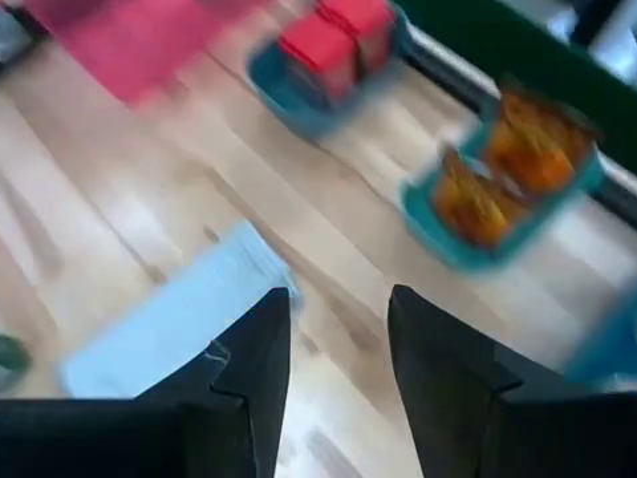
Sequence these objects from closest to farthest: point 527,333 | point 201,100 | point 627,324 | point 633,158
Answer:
point 627,324, point 527,333, point 633,158, point 201,100

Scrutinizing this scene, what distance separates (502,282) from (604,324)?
0.082 m

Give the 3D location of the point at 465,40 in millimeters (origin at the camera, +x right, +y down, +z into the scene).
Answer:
(159, -216, 470)

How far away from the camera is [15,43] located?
525mm

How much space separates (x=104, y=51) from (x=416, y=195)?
425mm

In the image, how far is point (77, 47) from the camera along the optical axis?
1.747 ft

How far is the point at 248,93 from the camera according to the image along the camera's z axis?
0.481 m

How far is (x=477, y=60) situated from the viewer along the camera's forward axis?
47.4 centimetres

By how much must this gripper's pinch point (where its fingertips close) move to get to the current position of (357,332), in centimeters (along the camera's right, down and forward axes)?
(2.7, 6.5, 27.6)

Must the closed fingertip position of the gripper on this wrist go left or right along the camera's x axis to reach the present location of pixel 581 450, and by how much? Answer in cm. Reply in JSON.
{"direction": "right", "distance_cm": 1.9}

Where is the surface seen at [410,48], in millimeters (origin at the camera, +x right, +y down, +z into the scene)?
(98, -203, 459)

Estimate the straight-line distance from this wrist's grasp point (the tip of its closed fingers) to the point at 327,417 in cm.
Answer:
29.0

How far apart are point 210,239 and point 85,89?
0.866ft

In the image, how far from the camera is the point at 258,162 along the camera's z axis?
452 millimetres

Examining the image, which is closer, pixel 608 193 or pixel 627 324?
pixel 627 324

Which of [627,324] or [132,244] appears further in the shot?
[132,244]

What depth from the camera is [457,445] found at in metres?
0.071

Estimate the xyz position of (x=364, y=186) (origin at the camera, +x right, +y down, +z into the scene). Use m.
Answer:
(0.045, -0.052, 0.430)

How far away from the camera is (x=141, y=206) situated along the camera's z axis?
0.450 metres

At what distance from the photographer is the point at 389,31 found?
40.9 centimetres

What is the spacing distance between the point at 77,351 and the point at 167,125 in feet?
0.834

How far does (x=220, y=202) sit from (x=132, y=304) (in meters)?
0.133

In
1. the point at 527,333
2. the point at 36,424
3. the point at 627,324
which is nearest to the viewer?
the point at 36,424

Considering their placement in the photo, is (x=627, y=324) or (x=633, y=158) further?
(x=633, y=158)

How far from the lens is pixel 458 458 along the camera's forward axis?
0.070 m

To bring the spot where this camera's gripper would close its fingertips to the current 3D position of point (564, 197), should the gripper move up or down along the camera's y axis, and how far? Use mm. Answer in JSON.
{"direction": "up", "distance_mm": 51}

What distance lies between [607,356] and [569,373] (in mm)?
43
